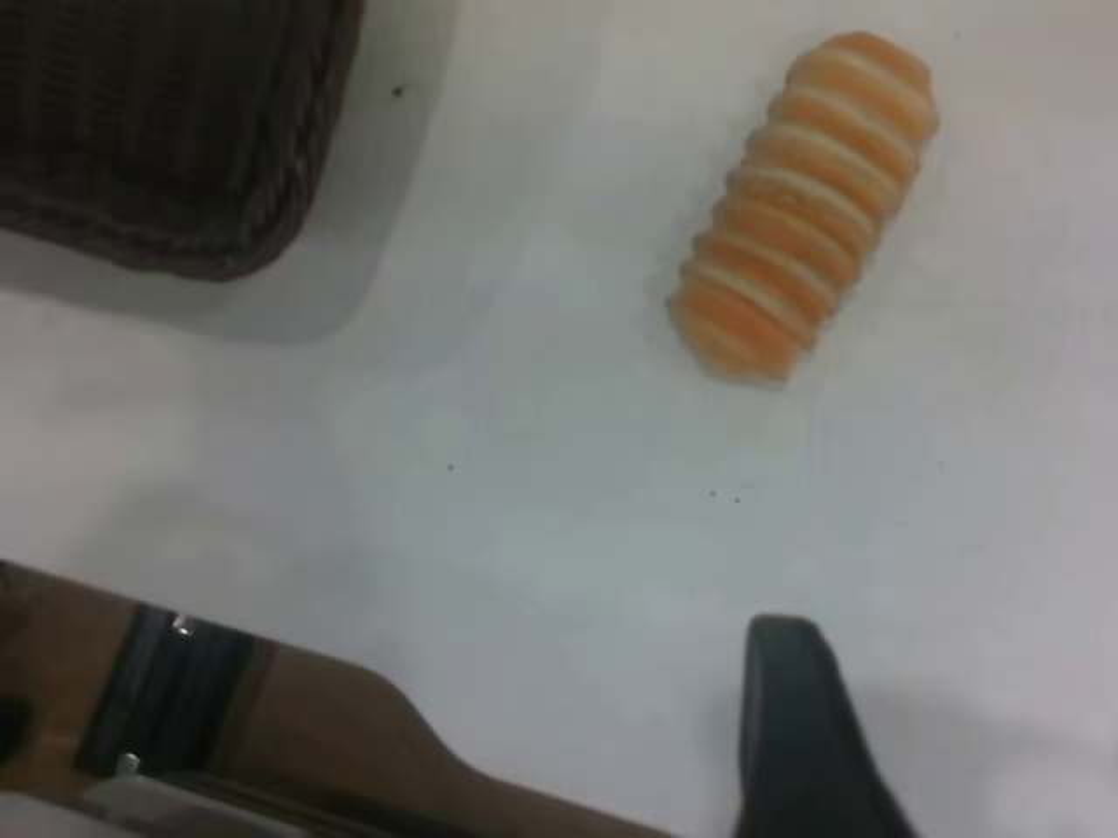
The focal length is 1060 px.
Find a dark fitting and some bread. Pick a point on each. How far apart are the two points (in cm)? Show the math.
Dark fitting: at (212, 718), depth ≈ 126.0 cm
Bread: at (806, 208), depth ≈ 40.2 cm
Gap in the image plane ≈ 65.2 cm
Depth gap = 126.0 - 40.2 = 85.8 cm
Distance = √(gap in the image plane² + depth gap²) = √(65.2² + 85.8²) = 107.8 cm
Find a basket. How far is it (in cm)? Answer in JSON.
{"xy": [175, 142], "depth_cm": 47.8}
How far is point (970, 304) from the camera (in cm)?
42.9
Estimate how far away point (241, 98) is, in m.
0.48
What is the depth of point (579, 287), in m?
0.45
